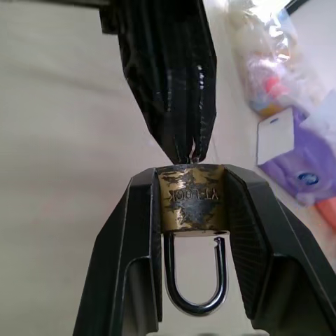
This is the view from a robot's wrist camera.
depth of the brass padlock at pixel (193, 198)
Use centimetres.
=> 8.7 centimetres
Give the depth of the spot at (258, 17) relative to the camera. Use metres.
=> 0.501 metres
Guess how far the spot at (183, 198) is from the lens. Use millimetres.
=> 88 millimetres
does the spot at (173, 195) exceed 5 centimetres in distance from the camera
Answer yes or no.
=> Yes
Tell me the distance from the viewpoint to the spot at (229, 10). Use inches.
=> 19.9 inches
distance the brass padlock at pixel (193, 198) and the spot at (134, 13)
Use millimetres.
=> 69 millimetres
